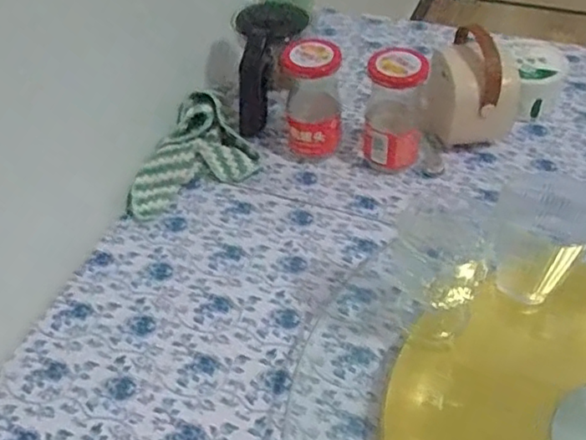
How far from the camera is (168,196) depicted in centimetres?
63.4

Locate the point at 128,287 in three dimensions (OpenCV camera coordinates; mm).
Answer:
(-154, 63, 561)

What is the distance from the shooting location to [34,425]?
474 mm

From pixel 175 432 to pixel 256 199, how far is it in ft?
0.845

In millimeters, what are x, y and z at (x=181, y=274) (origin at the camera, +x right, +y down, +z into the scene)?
(-106, 52, 570)

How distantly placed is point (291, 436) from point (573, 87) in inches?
22.24

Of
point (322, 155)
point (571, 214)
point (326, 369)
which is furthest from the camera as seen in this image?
point (322, 155)

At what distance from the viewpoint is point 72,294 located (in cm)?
55.8

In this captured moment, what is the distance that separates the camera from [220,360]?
0.507 meters

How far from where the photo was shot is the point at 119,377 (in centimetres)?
50.0

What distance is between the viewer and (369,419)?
1.520 feet

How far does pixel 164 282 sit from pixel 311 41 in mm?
286

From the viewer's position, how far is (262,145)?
26.93 inches

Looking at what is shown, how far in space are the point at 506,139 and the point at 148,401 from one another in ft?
1.569

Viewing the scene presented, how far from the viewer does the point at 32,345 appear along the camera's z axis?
52.5cm

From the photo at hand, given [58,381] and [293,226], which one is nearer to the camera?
[58,381]

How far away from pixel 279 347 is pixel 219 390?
61 mm

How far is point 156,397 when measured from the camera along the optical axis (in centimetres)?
48.6

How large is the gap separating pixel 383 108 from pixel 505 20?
1604 mm

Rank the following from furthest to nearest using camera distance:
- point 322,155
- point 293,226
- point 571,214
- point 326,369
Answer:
point 322,155, point 293,226, point 571,214, point 326,369

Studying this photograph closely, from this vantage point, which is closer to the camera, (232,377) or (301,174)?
(232,377)

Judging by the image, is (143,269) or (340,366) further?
(143,269)

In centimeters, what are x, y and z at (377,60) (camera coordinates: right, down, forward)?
(8.3, -15.6, 58.6)
